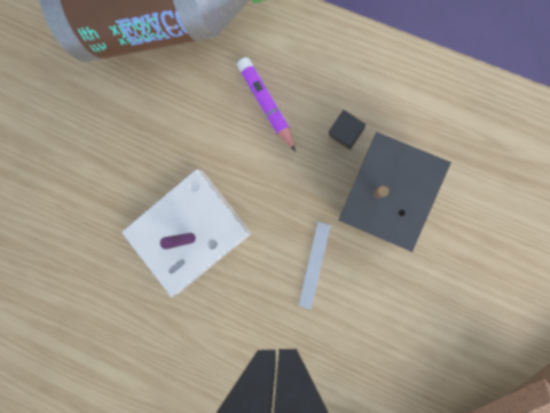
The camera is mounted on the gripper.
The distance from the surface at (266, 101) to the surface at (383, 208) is 13.5 cm.
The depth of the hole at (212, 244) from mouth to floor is 0.4 cm.
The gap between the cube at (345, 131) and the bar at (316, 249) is 6.3 cm.
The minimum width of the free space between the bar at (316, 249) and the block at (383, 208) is 0.9 cm.
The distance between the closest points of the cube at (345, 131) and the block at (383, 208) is 1.2 cm.
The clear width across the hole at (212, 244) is 0.9 cm.
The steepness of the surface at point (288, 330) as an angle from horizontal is 0 degrees.
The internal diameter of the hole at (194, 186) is 0.9 cm.
